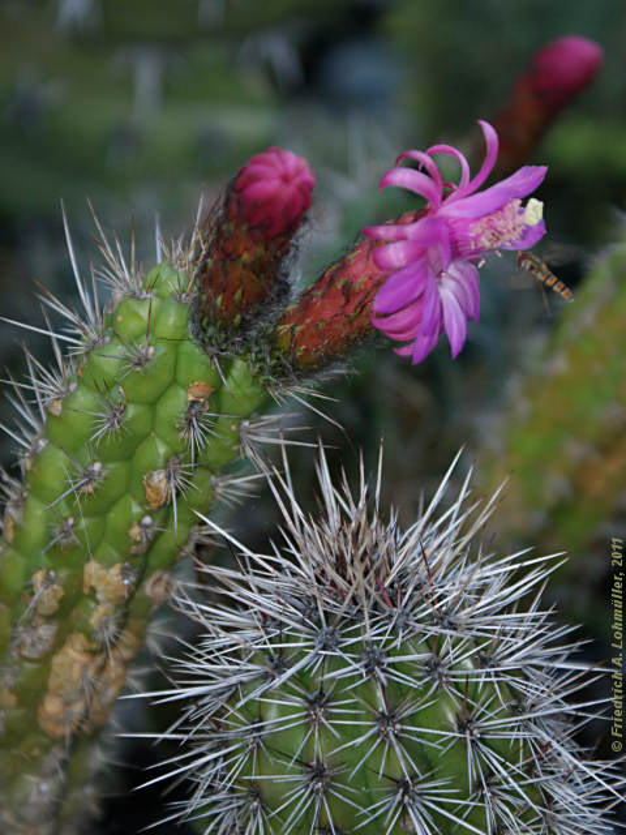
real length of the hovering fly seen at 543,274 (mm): 10
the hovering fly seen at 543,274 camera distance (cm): 18
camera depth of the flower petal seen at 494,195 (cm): 16
